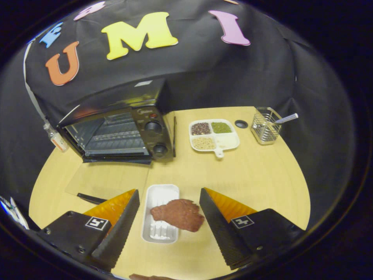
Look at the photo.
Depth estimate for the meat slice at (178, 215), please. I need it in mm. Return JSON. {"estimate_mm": 175}
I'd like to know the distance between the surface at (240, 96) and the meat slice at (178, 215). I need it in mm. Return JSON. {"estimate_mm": 700}
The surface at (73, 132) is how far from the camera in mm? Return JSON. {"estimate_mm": 284}
